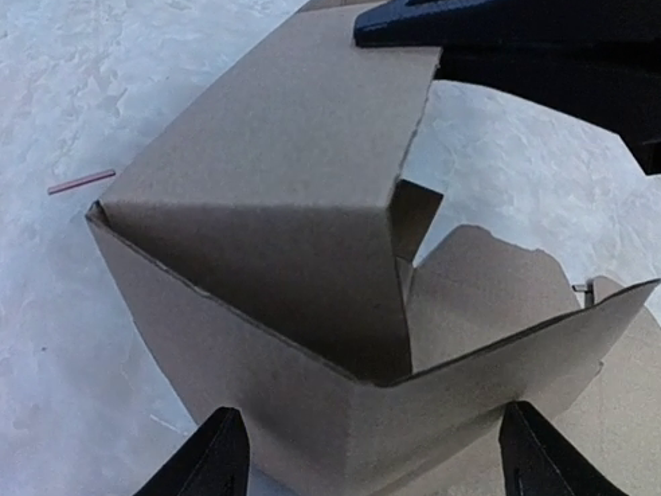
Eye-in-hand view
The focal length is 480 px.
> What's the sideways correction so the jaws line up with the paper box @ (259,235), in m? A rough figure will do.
left: 0.02 m
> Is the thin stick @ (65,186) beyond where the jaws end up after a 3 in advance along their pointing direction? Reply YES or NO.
YES
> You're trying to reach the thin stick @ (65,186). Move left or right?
left
